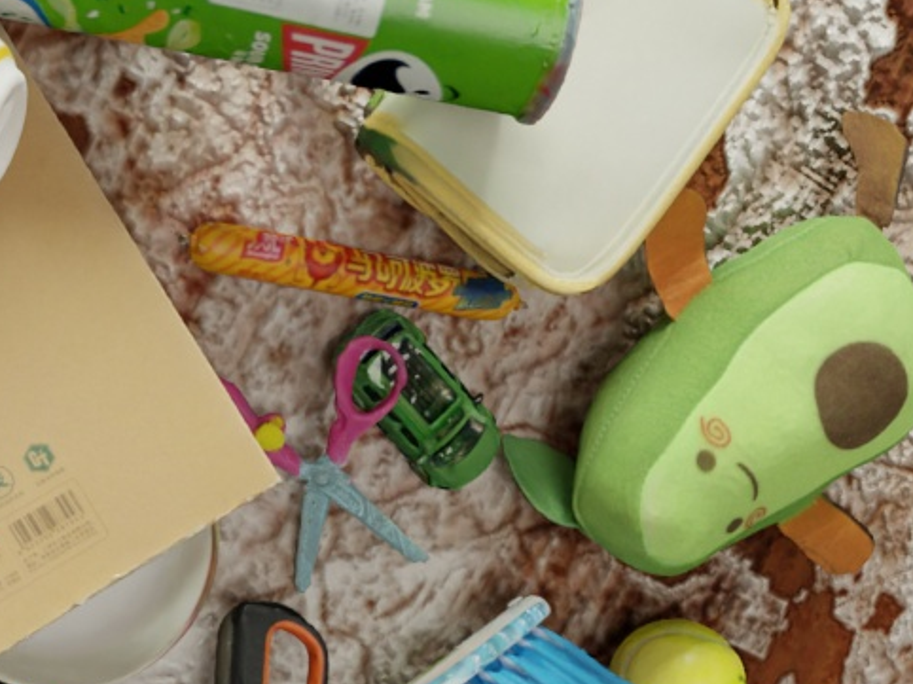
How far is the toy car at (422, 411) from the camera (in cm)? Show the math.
Edge pixels: (354, 326), (481, 474)
True span ≈ 8.4 cm
Span in pixels = √((481 − 354)² + (474 − 326)²) = 195 px
Focal length ≈ 1740 px
Depth = focal length × true span / span in pixels = 1740 × 8.4 / 195 = 75.0 cm
